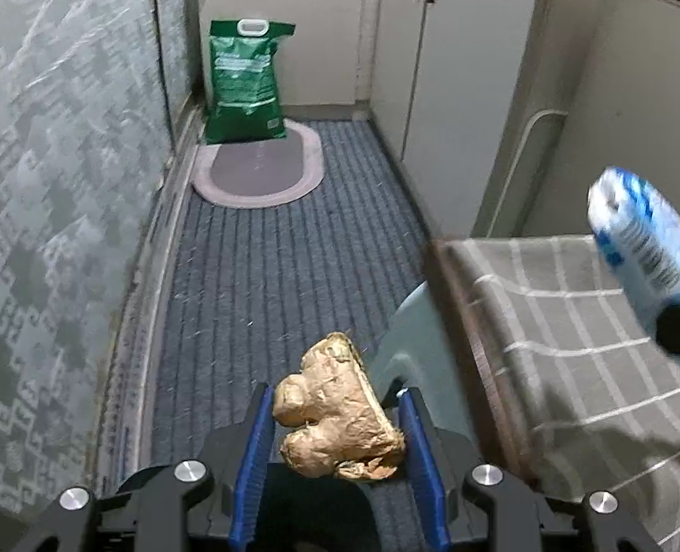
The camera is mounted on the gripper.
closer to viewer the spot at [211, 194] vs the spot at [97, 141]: the spot at [97, 141]
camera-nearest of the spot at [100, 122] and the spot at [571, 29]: the spot at [571, 29]
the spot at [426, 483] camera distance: 82mm
